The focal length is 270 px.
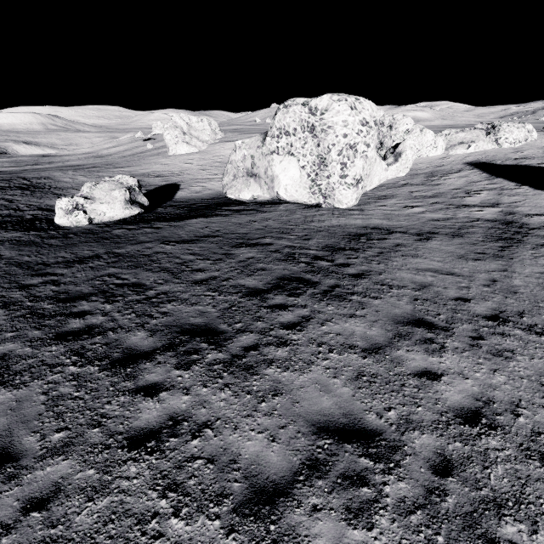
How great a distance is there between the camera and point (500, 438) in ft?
15.2

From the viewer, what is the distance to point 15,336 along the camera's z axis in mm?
6941

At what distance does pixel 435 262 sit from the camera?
1129 centimetres

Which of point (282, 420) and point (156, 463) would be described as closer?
point (156, 463)

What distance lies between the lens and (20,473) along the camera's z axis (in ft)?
13.3

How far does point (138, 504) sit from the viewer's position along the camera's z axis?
3.73 m

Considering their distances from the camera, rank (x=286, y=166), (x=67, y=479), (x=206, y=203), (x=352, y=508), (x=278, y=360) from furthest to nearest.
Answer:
(x=206, y=203) > (x=286, y=166) > (x=278, y=360) > (x=67, y=479) > (x=352, y=508)

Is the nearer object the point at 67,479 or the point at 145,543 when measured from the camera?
the point at 145,543

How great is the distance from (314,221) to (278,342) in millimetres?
12045

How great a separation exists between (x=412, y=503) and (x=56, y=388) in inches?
259

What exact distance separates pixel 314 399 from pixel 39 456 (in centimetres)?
461

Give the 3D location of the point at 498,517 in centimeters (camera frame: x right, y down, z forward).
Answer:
(304, 329, 364)

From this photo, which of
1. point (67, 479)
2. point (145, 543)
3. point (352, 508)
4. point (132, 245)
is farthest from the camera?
point (132, 245)

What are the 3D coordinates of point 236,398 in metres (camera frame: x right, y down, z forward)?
(-0.69, 2.45, 5.29)

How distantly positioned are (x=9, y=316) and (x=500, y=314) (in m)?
14.1

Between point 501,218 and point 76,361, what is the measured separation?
836 inches

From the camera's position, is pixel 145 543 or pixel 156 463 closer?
pixel 145 543

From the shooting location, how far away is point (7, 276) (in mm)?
10102

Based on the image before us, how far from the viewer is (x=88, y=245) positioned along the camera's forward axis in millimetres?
13594

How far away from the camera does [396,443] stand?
4527 millimetres

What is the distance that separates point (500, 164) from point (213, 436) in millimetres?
34162

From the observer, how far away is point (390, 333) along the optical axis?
713cm

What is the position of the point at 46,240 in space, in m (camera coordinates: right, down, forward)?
(-11.91, -1.68, 14.36)
